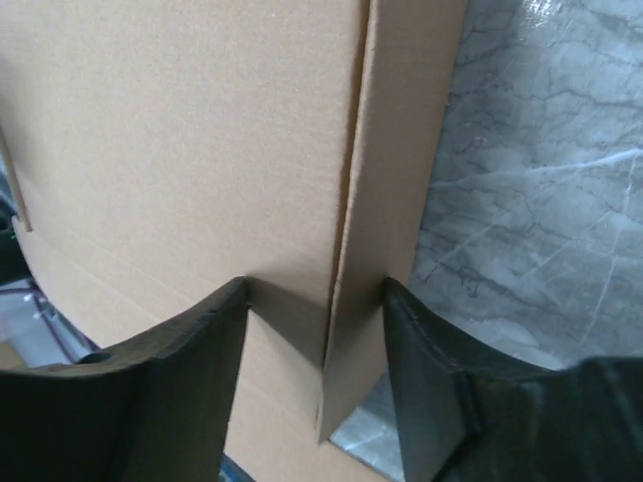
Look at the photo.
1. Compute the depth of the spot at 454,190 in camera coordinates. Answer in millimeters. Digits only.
152
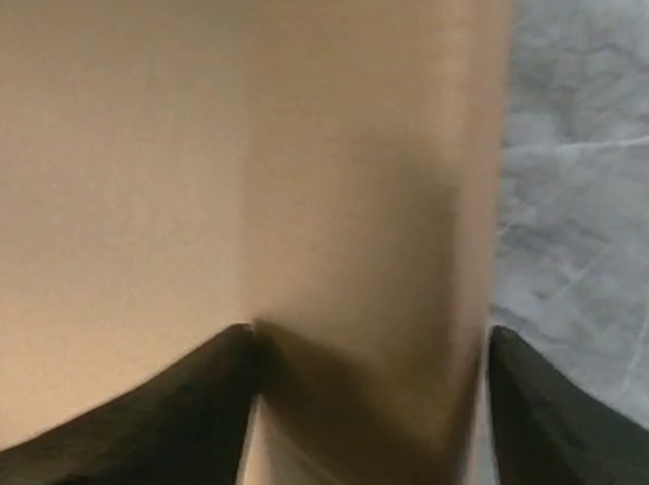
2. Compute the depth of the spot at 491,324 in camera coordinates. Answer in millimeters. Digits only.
191
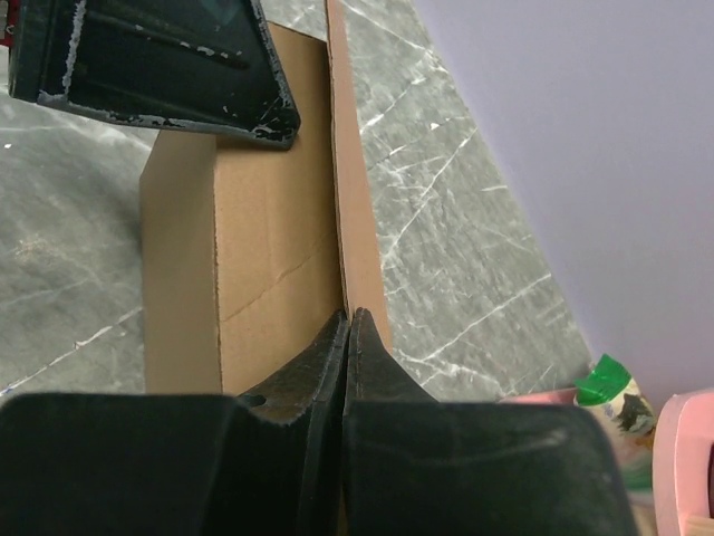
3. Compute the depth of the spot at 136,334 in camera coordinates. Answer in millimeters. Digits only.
288
